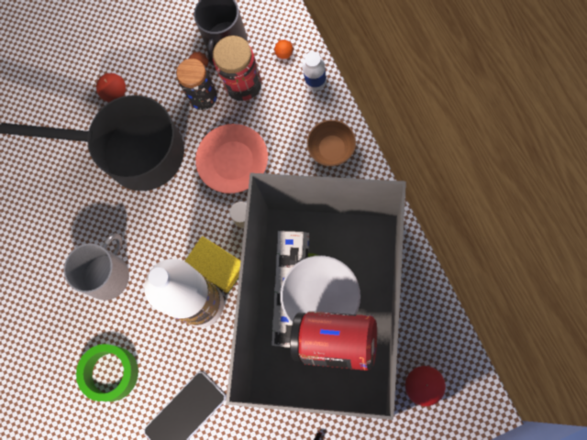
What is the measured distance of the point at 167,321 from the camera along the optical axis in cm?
140.9

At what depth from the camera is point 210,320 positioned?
4.466 ft

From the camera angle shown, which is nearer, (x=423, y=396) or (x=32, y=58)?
(x=423, y=396)

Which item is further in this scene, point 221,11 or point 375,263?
point 221,11

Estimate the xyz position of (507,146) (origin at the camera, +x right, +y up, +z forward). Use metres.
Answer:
(0.665, 0.229, 2.280)

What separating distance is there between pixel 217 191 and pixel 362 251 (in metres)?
0.31

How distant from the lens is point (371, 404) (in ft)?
4.38

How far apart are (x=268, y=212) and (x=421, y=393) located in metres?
0.45

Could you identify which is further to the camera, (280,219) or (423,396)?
(280,219)

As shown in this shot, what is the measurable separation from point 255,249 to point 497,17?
148.4cm

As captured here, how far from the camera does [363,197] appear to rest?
130.4cm

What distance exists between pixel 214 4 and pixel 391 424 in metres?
0.89

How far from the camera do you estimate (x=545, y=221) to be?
2.21 m

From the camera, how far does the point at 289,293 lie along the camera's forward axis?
127.7 centimetres

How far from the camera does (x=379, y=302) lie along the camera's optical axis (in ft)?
4.52

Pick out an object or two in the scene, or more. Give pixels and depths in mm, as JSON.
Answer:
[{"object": "sponge", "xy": [215, 264], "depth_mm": 1389}]

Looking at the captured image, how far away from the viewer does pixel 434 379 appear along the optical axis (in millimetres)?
1278

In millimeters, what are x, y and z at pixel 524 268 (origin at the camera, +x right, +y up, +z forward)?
(686, -143, 2184)
